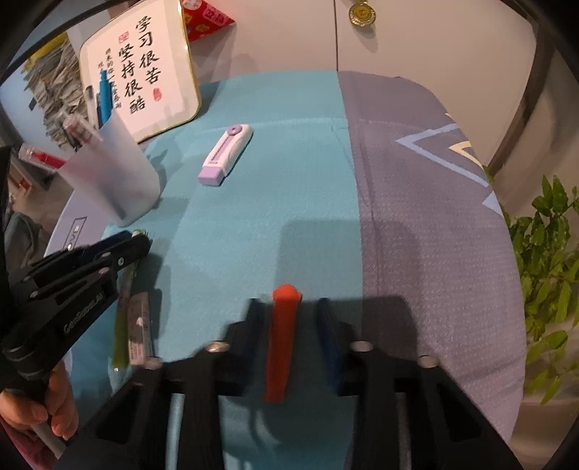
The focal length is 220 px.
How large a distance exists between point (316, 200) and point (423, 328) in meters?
0.12

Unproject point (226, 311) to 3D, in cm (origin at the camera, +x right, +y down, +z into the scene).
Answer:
(-3.8, 4.0, 13.0)

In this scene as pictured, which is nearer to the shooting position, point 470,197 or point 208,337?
point 208,337

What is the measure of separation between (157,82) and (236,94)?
120 mm

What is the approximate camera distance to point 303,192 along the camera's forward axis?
0.17 metres

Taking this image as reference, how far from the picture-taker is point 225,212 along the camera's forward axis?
0.17m

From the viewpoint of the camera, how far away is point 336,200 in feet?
0.52

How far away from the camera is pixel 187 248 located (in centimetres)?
15.5

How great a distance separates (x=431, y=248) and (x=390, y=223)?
0.115 feet

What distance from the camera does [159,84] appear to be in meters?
0.20

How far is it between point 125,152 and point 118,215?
0.06 meters

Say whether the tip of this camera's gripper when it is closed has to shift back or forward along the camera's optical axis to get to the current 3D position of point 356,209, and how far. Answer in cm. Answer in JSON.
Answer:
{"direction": "forward", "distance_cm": 2.4}

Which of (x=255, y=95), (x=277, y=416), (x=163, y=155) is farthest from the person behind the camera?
(x=255, y=95)

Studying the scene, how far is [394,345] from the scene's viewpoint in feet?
0.35

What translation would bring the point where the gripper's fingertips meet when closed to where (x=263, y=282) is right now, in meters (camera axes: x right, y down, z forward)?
(-0.016, -0.014, 0.007)

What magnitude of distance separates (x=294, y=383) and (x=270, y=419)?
2.7cm

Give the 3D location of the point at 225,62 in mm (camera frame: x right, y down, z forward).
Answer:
(-160, -475, 411)

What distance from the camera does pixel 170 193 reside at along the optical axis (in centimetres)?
18.6

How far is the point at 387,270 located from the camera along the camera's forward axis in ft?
0.43

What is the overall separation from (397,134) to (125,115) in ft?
1.17

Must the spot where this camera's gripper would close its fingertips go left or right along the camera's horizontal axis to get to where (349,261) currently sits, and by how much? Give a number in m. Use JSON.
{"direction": "right", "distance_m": 0.038}

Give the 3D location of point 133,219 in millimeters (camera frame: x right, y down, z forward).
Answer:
(-147, -26, 176)

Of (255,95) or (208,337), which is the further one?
(255,95)

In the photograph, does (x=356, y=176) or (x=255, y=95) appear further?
(x=255, y=95)

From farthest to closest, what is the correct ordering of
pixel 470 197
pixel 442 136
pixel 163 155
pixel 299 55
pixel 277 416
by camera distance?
1. pixel 299 55
2. pixel 163 155
3. pixel 442 136
4. pixel 470 197
5. pixel 277 416

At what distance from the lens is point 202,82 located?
18.25 inches

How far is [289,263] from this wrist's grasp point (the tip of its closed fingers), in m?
0.03
